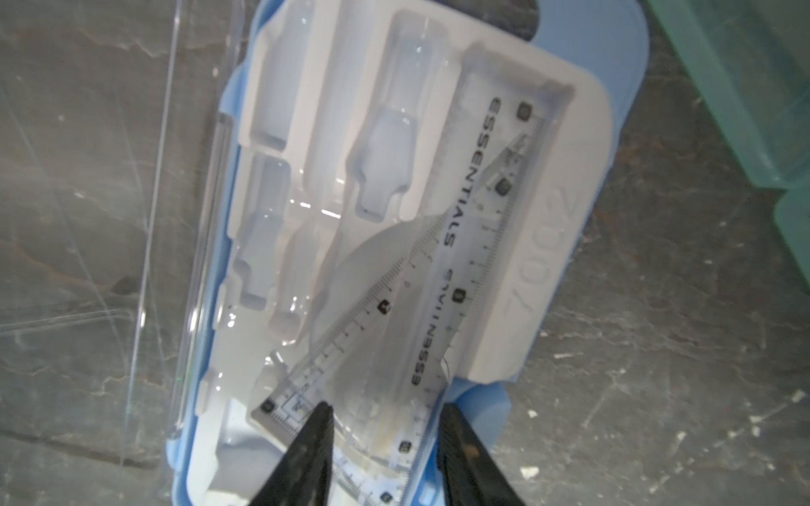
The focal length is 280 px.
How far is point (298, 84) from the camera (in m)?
0.073
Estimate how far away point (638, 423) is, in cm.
11.7
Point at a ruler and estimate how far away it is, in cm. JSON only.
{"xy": [384, 457], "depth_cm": 10.3}
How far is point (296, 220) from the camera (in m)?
0.082
